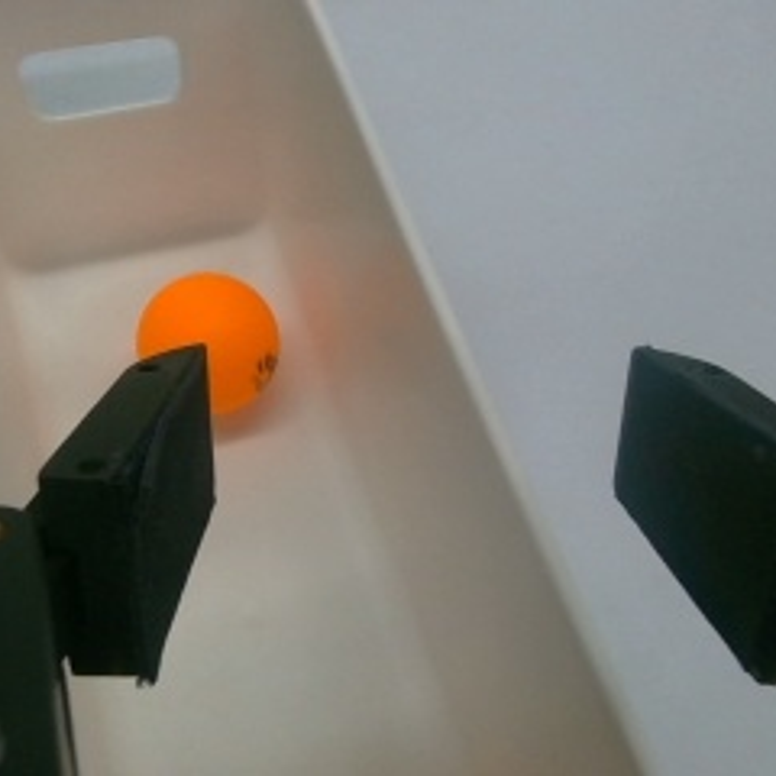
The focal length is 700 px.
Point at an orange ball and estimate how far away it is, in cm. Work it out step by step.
Location: (211, 312)
Edges: (158, 295), (270, 377)
Size in the image = sqrt((270 - 158)^2 + (377 - 295)^2) = 139 px
True size: about 3.8 cm
Distance from the camera = focal length * true size / size in the image = 700 * 3.8 / 139 = 19.1 cm
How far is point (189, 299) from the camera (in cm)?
19.1
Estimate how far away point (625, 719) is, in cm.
10.9
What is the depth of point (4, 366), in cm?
20.4
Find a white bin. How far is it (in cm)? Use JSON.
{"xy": [376, 654], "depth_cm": 19.7}
